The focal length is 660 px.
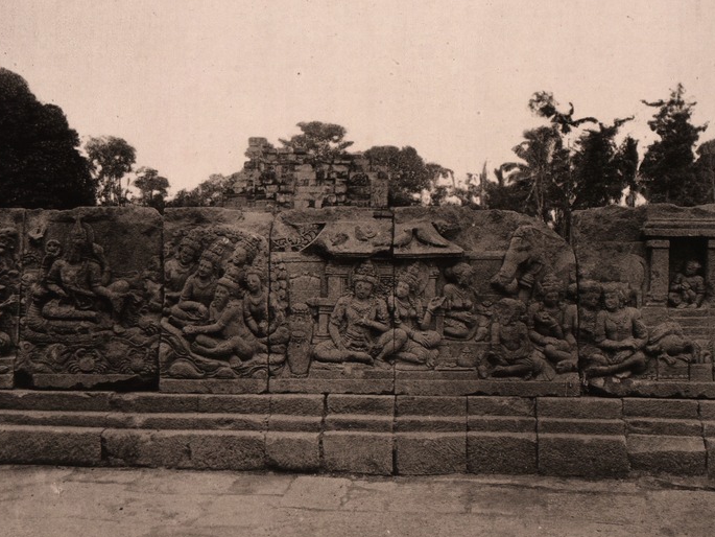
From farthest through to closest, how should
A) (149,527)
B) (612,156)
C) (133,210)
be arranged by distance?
1. (612,156)
2. (133,210)
3. (149,527)

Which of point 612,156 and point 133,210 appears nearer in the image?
point 133,210

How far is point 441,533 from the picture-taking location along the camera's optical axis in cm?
450

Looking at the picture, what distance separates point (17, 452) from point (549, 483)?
4717 mm

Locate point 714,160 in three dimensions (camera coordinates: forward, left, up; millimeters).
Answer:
(26020, -14122, 4277)

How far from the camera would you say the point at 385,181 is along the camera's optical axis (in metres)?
18.3

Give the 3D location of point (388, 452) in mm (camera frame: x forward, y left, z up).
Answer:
(5737, -272, -1603)

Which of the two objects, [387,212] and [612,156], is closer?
[387,212]

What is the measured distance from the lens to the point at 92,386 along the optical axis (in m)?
6.28

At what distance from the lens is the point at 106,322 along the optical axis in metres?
6.36

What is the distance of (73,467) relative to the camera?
5.92 m

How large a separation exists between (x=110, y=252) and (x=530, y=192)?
23177mm

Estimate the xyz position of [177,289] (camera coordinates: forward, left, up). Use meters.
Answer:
(6.27, 1.72, -0.20)

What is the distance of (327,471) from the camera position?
578 cm

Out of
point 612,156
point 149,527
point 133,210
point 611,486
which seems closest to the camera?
point 149,527

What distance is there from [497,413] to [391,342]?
1.13 meters

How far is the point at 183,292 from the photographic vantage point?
20.3ft

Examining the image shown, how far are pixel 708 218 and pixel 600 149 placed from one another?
20.8m

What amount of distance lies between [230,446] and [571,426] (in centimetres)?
301

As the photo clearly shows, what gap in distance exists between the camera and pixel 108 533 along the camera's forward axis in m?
4.49

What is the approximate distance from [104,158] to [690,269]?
75.0ft

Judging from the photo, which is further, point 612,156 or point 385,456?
point 612,156

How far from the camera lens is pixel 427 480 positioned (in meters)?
5.62
